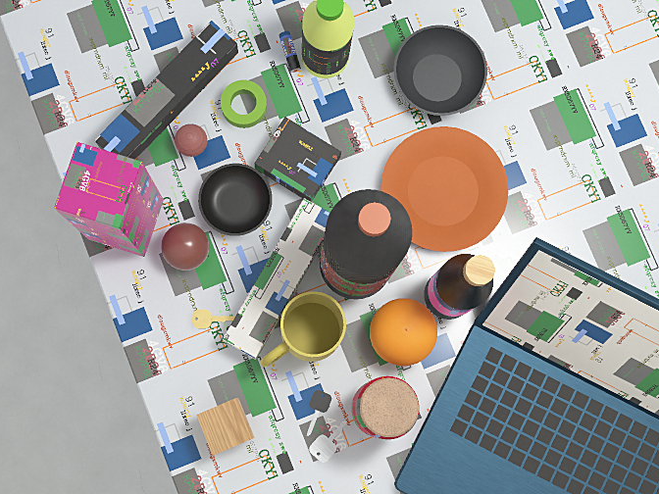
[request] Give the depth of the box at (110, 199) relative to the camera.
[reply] 117 cm
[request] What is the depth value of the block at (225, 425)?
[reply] 130 cm
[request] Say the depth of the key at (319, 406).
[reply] 135 cm
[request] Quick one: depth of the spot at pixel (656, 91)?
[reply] 143 cm
